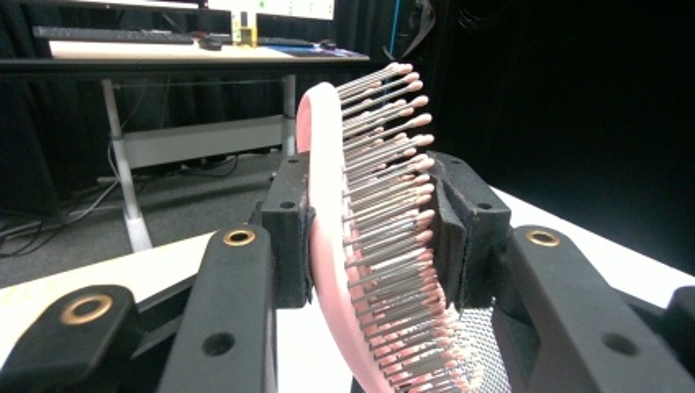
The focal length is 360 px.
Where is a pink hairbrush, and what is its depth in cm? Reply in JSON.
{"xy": [408, 351], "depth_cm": 9.6}
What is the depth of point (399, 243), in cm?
9.2
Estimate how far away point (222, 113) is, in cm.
181.6
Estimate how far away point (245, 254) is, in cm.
7.0
